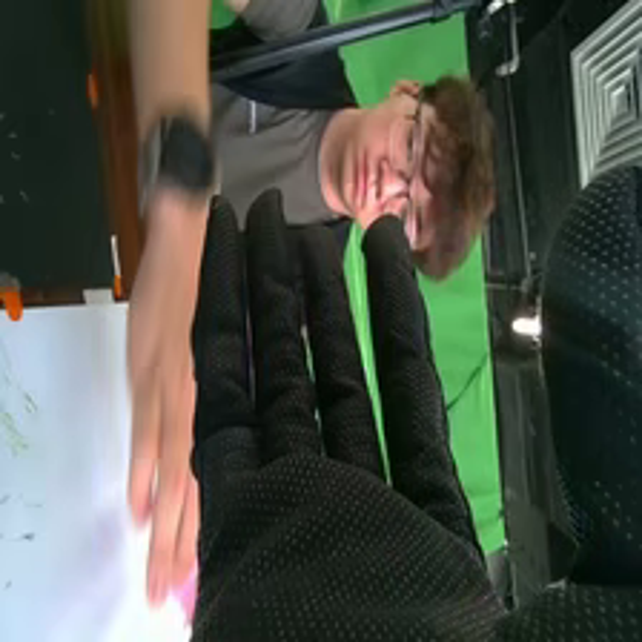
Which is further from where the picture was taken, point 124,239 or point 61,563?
point 124,239

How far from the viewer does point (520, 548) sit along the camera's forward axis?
2.18 meters

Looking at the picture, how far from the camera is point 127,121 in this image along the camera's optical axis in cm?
39.4

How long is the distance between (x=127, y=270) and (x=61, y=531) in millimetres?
176

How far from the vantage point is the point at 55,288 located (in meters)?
0.25

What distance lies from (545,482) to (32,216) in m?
2.30

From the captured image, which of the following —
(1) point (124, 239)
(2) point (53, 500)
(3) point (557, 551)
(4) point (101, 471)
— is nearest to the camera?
(2) point (53, 500)

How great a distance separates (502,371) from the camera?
2087 mm

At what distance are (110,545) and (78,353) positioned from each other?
0.10 meters

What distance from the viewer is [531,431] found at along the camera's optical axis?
6.278 ft

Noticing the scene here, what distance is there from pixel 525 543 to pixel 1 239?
2.60 metres

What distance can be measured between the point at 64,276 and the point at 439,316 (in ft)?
4.00

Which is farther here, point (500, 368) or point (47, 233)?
point (500, 368)

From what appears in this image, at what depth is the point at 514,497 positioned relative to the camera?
7.046ft

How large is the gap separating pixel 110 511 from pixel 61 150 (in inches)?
7.03

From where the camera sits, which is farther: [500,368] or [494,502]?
[500,368]

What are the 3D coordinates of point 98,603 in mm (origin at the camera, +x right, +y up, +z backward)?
(-179, -127, -254)

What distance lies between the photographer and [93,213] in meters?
0.31

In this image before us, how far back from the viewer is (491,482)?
1.25 m

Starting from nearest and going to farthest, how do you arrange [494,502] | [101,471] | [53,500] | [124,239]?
1. [53,500]
2. [101,471]
3. [124,239]
4. [494,502]

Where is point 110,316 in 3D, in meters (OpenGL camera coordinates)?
(-0.209, 0.001, -0.315)

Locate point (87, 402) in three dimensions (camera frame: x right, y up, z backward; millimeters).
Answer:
(-198, -39, -269)

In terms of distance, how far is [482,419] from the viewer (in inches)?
49.59
